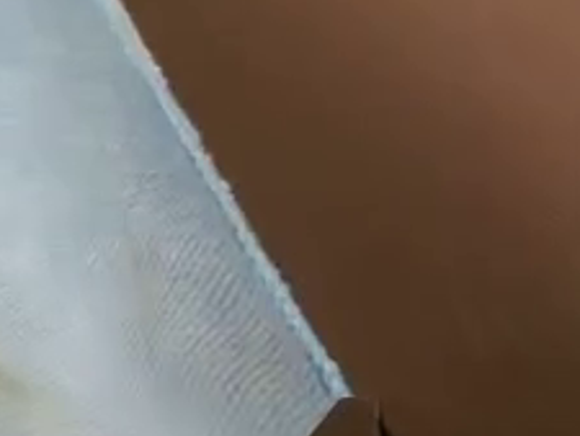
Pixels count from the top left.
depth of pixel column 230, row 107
26 centimetres, roughly.
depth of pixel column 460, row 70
29 centimetres, roughly.
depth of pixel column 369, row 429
9 centimetres, roughly.
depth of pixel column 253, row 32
28 centimetres, roughly.
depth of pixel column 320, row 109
26 centimetres, roughly.
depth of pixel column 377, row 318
22 centimetres, roughly.
